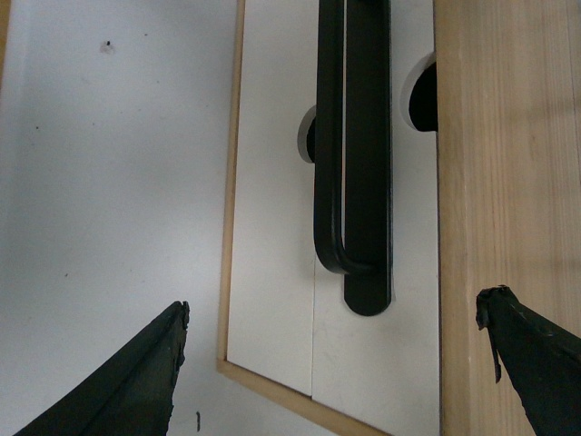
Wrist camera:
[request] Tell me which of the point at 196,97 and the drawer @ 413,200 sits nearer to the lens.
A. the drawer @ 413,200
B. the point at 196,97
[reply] A
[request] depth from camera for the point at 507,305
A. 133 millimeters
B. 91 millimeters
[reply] B
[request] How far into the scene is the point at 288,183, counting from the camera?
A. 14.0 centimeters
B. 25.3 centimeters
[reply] B
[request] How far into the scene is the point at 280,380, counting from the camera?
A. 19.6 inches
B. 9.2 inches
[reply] B
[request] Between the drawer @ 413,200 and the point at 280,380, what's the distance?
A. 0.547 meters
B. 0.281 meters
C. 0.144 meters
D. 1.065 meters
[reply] C
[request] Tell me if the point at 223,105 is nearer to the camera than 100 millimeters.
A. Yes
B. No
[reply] B
